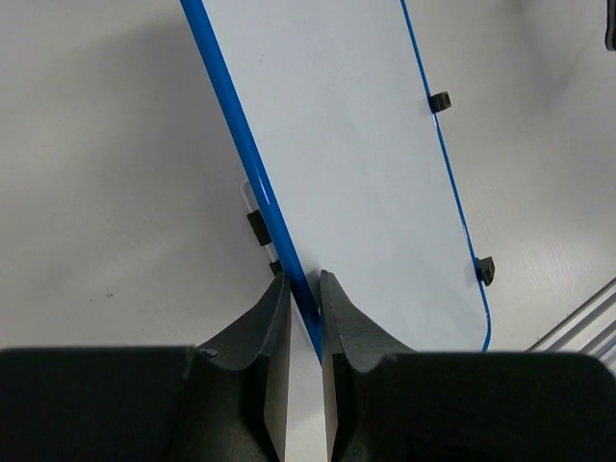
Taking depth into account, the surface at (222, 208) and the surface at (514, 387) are 26 centimeters apart.
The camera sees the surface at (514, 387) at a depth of 3 centimeters.
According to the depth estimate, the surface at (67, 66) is 24 centimeters from the camera.
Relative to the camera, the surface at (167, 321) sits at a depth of 28 centimeters.
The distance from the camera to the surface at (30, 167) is 24 centimeters.
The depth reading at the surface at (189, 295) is 28 centimeters.
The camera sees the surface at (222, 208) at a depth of 28 centimeters.
